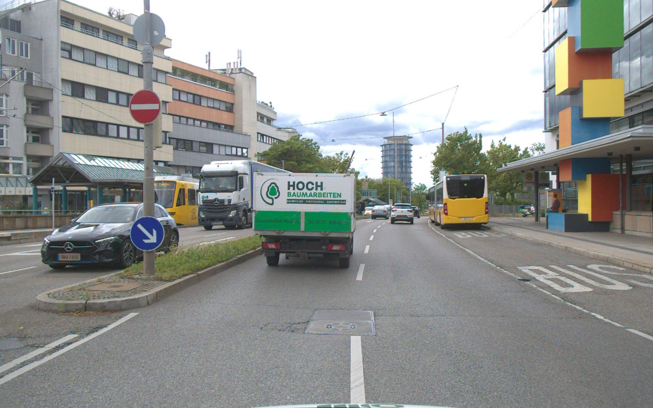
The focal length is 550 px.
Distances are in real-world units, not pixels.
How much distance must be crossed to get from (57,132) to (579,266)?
57682 mm

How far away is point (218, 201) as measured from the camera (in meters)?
32.1

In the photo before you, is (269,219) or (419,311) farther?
(269,219)

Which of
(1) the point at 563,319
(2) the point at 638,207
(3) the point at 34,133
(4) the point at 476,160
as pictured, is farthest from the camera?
(3) the point at 34,133

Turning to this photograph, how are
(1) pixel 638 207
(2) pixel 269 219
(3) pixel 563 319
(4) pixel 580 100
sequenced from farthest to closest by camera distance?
(4) pixel 580 100, (1) pixel 638 207, (2) pixel 269 219, (3) pixel 563 319

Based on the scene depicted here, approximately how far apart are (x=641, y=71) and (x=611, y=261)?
62.4ft

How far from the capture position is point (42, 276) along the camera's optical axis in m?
11.2

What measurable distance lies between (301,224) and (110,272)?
4188 millimetres

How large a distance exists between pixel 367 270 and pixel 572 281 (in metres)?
4.25

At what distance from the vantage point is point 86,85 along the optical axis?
204 ft

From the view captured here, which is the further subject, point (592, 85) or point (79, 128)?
point (79, 128)

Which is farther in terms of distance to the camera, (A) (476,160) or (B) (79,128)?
(B) (79,128)

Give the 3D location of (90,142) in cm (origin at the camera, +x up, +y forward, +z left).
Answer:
(627, 6224, 2739)

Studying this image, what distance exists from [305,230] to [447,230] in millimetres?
21500

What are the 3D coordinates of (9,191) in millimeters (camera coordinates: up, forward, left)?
(843, 53491, 31412)

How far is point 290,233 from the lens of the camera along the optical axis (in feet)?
37.0

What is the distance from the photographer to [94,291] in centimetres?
819

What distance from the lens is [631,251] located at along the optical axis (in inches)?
579

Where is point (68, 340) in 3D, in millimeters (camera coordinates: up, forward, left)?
(-1479, 6077, 2910)

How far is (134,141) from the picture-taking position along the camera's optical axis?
6818cm

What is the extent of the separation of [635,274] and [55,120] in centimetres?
6024

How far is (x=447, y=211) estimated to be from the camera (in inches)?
1239

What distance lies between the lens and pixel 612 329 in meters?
6.85
